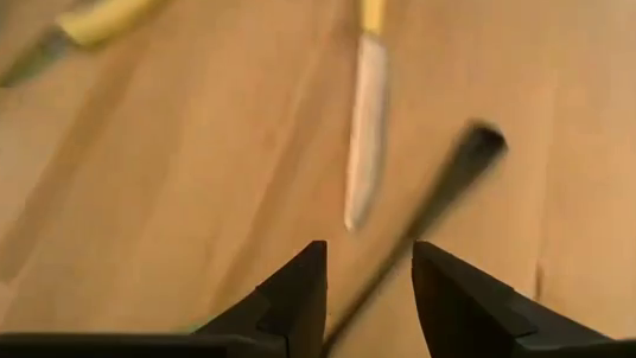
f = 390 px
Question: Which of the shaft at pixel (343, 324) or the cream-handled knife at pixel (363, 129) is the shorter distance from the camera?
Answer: The shaft.

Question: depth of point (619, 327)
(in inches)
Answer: The camera is 6.6 inches from point (619, 327).

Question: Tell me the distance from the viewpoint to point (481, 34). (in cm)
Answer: Estimated at 23.8 centimeters.

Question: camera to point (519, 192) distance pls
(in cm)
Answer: Maybe 19.5 centimeters.

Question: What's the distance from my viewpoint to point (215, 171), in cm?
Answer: The depth is 20.1 centimeters.

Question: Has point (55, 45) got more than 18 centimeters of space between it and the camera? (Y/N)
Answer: Y

